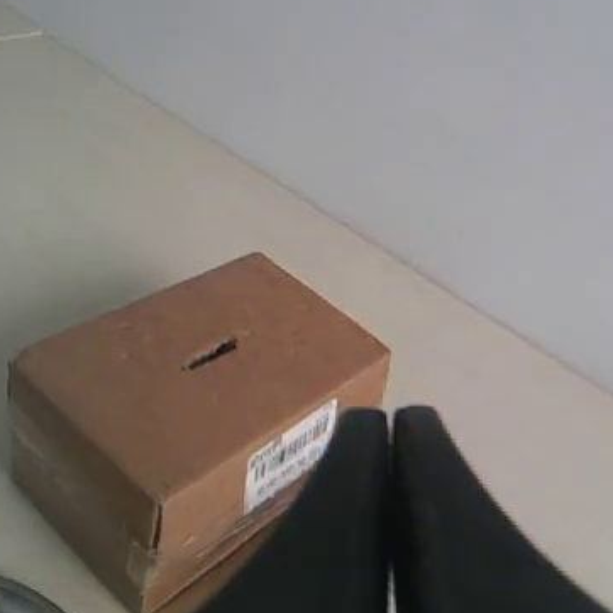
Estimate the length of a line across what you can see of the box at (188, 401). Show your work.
True size ≈ 21.7 cm
Opposite edges: (58, 532), (306, 284)
Size in pixels = √((306 - 58)² + (532 - 284)²) = 351 px
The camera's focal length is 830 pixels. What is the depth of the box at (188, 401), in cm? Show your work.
Distance from the camera = focal length · true size / size in pixels = 830 · 21.7 / 351 = 51.3 cm
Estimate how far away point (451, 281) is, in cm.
81.4
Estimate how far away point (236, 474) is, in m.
0.46
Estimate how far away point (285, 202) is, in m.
0.87
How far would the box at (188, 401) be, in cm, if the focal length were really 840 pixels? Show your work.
Distance from the camera = focal length · true size / size in pixels = 840 · 21.7 / 351 = 51.9 cm
